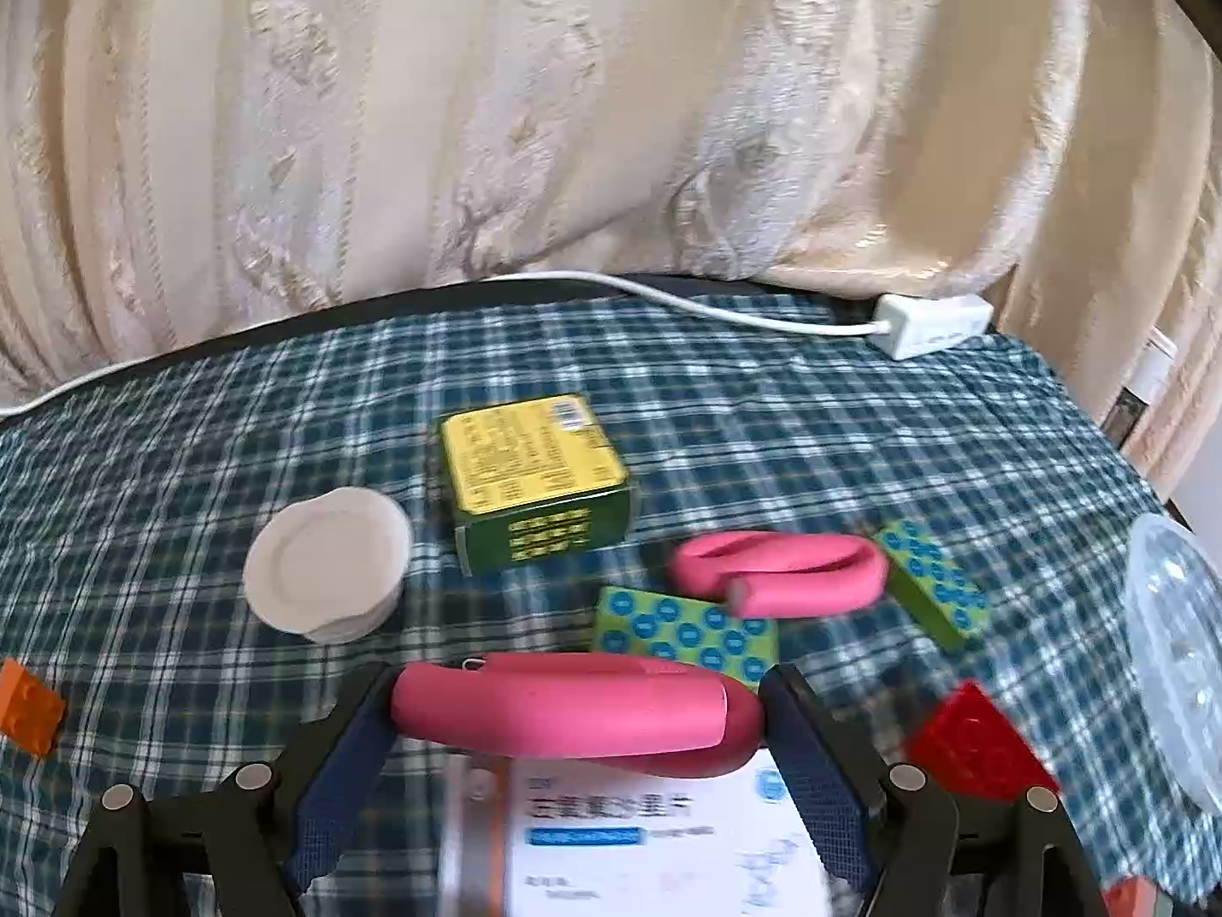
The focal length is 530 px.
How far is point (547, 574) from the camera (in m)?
0.200
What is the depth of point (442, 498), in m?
0.223
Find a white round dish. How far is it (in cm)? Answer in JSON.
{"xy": [327, 564], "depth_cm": 17.4}
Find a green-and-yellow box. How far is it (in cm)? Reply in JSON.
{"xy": [536, 475], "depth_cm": 19.0}
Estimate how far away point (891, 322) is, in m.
0.324
